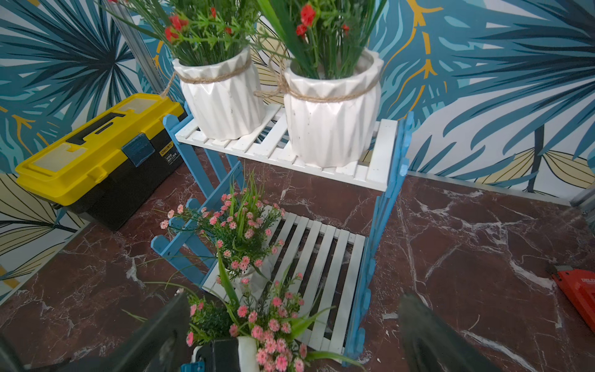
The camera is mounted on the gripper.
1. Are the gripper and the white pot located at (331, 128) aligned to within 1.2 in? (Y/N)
N.
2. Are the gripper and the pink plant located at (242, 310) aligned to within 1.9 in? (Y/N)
N.
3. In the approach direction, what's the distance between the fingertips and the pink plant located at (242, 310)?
Approx. 6.8 cm.
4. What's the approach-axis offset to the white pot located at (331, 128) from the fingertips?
Approx. 11.8 cm.
